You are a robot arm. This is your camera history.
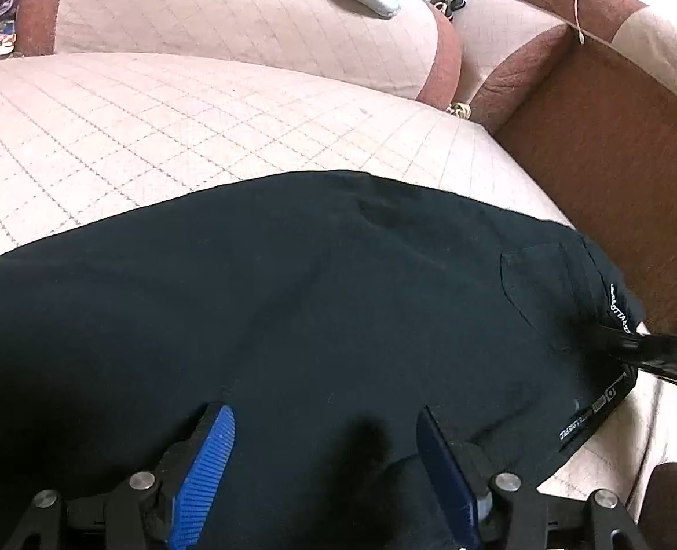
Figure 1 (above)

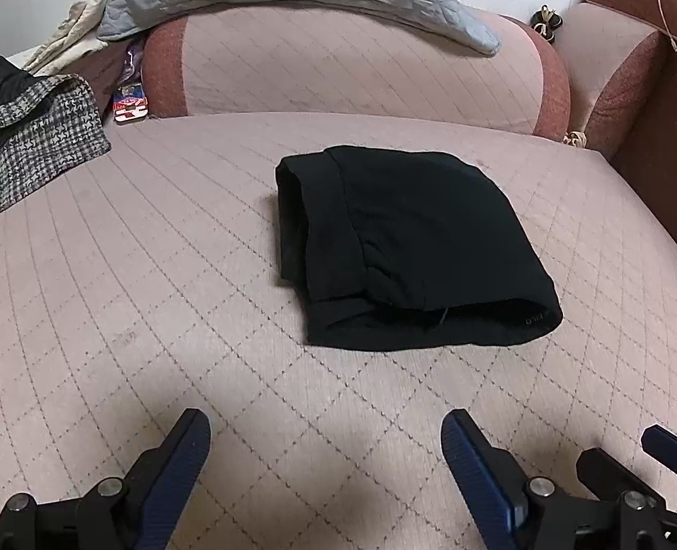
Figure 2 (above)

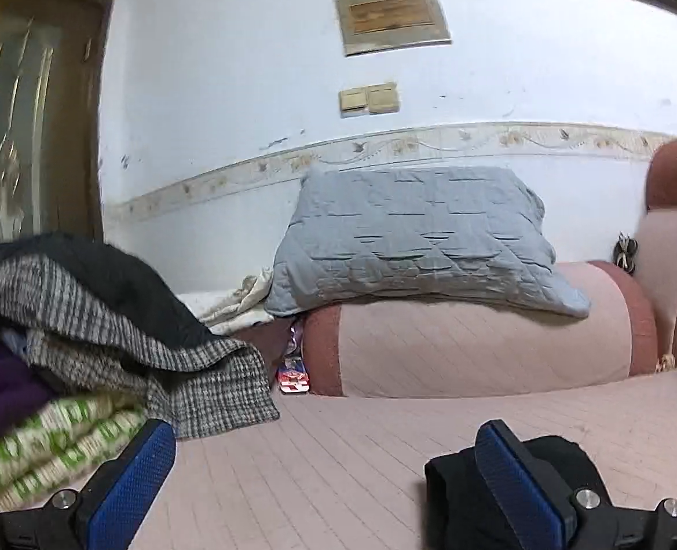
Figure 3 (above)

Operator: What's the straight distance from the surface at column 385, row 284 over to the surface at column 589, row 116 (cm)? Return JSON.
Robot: {"value_cm": 81.5}
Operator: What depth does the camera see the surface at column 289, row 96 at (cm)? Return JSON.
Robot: {"value_cm": 105.4}
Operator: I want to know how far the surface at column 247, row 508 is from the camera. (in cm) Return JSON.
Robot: {"value_cm": 34.3}
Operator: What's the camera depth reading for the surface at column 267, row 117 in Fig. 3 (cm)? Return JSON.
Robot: {"value_cm": 108.3}
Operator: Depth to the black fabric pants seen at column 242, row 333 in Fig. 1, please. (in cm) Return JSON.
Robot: {"value_cm": 13.6}
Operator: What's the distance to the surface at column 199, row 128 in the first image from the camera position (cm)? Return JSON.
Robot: {"value_cm": 25.0}
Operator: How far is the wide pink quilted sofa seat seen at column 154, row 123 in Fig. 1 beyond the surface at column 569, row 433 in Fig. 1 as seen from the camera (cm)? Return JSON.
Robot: {"value_cm": 6.7}
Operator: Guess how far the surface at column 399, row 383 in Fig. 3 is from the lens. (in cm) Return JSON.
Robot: {"value_cm": 66.9}
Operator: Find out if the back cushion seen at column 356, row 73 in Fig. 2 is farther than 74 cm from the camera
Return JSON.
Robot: {"value": false}
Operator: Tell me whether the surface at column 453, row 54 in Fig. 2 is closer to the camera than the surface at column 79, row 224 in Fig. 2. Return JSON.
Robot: {"value": false}
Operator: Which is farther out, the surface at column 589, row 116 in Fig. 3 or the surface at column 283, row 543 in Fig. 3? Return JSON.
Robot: {"value": "surface at column 589, row 116 in Fig. 3"}
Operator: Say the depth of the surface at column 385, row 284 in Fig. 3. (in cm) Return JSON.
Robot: {"value_cm": 71.2}
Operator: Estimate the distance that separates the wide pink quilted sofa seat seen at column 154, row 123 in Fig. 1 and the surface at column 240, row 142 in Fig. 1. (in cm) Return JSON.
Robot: {"value_cm": 7.2}
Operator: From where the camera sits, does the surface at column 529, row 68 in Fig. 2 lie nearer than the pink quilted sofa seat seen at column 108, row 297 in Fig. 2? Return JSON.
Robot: {"value": false}
